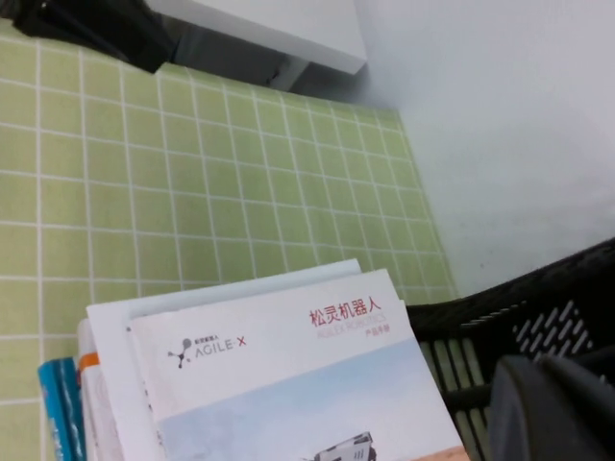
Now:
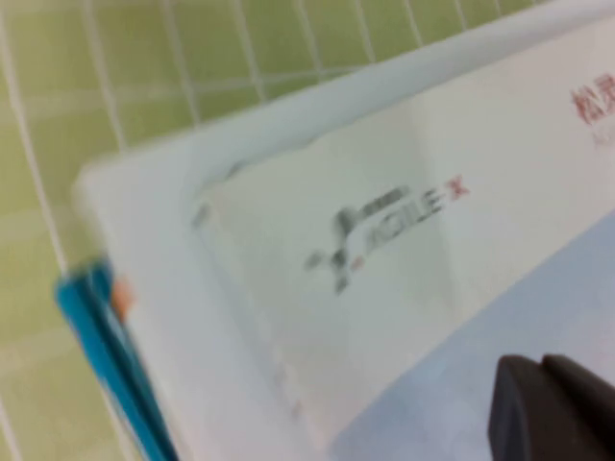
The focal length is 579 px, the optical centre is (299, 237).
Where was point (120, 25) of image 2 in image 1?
[109, 242]
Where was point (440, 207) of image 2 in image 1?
[232, 347]
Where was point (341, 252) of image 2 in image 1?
[182, 354]
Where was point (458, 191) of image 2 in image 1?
[241, 342]
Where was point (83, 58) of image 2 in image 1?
[83, 257]
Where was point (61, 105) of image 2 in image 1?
[64, 280]
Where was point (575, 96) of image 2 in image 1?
[312, 313]
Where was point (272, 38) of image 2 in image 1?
[197, 261]
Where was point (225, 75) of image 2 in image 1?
[163, 277]
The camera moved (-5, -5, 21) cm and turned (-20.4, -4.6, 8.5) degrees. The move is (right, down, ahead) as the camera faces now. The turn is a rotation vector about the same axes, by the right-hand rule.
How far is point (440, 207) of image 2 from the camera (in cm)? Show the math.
Same point in image 1: (232, 347)
Lens distortion: small
Without the rotation = (232, 347) rotated by (20.4, 4.6, -8.5) degrees = (281, 144)
Disparity in x = 281 - 440 = -159 px
Pixels from centre = 281 - 299 = -18 px
Depth = (focal length * move right - pixels from centre * move ahead) / disparity = (579 * (-5) - (-18) * 21) / (-159) = (-2895 - (-378)) / (-159) = -2517 / (-159) = 15.8 cm
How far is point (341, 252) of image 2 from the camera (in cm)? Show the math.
Same point in image 1: (182, 354)
Lens distortion: small
Without the rotation = (182, 354) rotated by (20.4, 4.6, -8.5) degrees = (234, 158)
Disparity in x = 234 - 341 = -107 px
Pixels from centre = 234 - 299 = -65 px
Depth = (focal length * move right - pixels from centre * move ahead) / disparity = (579 * (-5) - (-65) * 21) / (-107) = (-2895 - (-1365)) / (-107) = -1530 / (-107) = 14.3 cm
